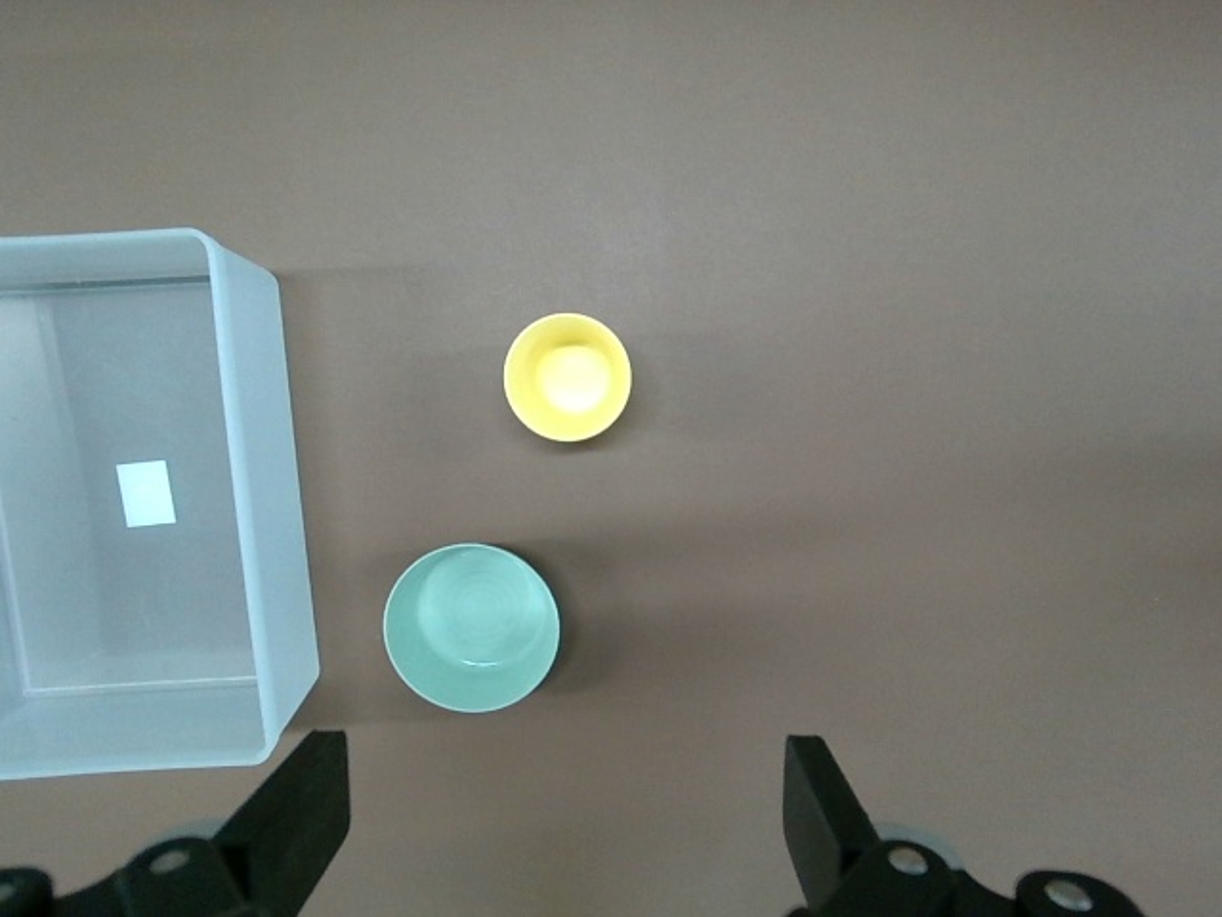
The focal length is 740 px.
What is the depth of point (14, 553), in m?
0.534
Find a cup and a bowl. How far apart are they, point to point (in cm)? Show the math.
Cup: pixel (566, 379), depth: about 51.9 cm
Bowl: pixel (470, 627), depth: about 55.1 cm
Difference in the image plane: about 19.5 cm
Depth difference = 55.1 - 51.9 = 3.2 cm
Straight-line distance = sqrt(difference in the image plane^2 + depth difference^2) = sqrt(19.5^2 + 3.2^2) = 19.8 cm
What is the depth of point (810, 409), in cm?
53.1
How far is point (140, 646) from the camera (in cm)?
54.6
